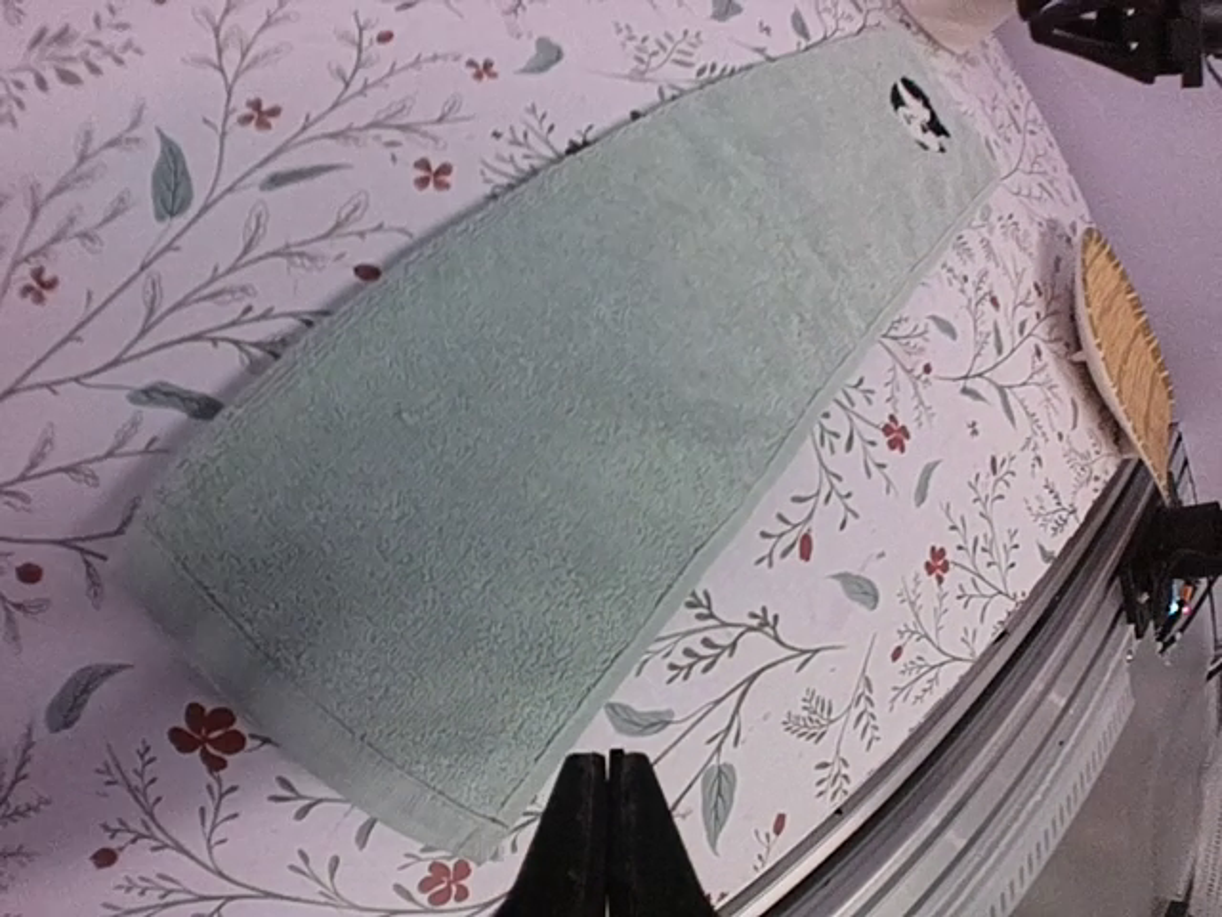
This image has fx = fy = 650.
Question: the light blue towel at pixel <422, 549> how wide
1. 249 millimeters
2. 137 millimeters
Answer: 2.

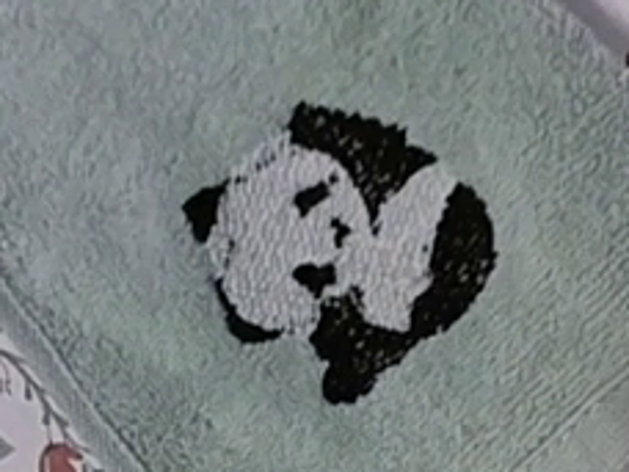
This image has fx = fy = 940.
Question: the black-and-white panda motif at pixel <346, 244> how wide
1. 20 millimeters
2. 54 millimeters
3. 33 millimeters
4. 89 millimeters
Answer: 2.

